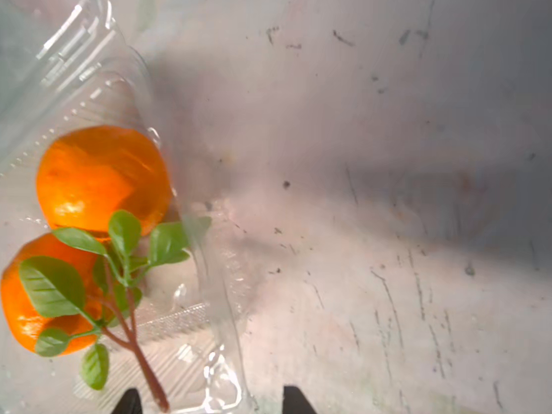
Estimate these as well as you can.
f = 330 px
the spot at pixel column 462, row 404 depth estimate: 150 mm
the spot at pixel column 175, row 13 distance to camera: 174 mm
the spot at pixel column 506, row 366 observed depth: 145 mm
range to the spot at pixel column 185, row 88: 176 mm
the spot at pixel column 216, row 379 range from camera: 183 mm
